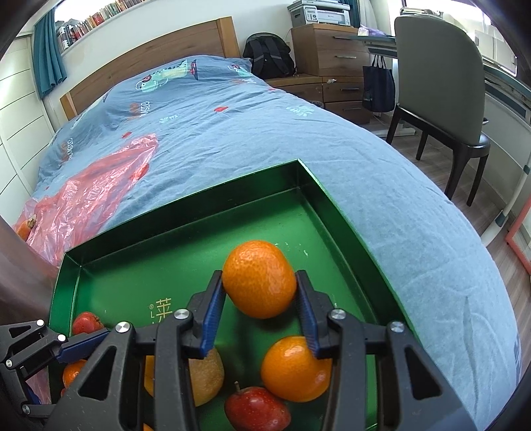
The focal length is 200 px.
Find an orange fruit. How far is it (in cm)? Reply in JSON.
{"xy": [259, 280], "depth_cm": 9.7}
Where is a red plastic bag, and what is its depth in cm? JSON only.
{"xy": [85, 201], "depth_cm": 27.6}
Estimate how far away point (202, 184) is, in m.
0.235
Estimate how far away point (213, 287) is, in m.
0.100
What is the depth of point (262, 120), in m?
0.363
